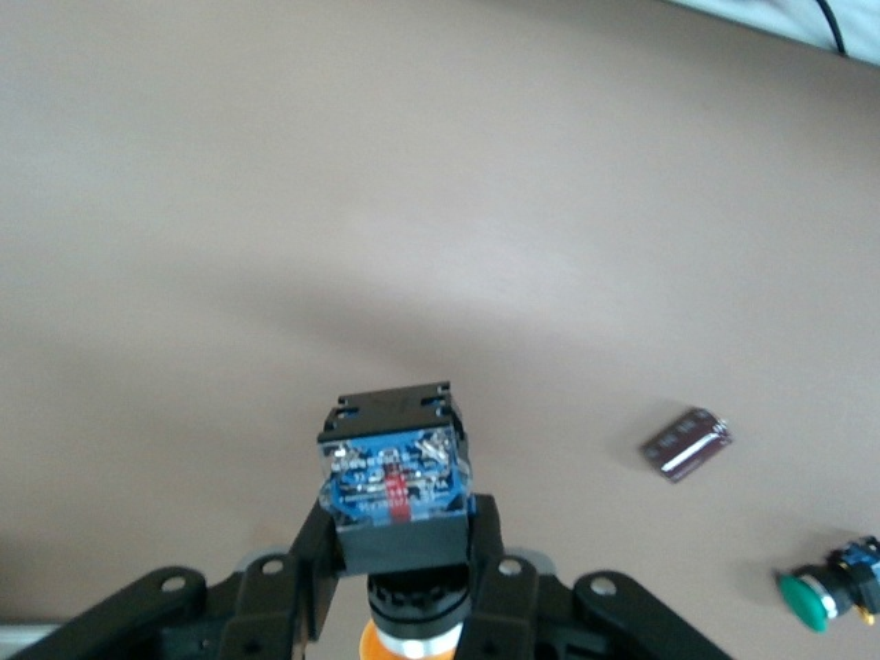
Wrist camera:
What is the true length of the small dark cylinder at [685, 444], not its size in pixels? Reply in plain English.
Measured along its longest side, the small dark cylinder at [685, 444] is about 5.6 centimetres.
Please check if the small dark cylinder at [685, 444]'s width goes beyond 8 centimetres.
no
Which of these is closer to the viewer: the blue relay at [395, 475] or the green-capped button at [827, 596]? Reply in plain English.
Comparing how far the blue relay at [395, 475] and the green-capped button at [827, 596] are from the camera, the nearer is the blue relay.
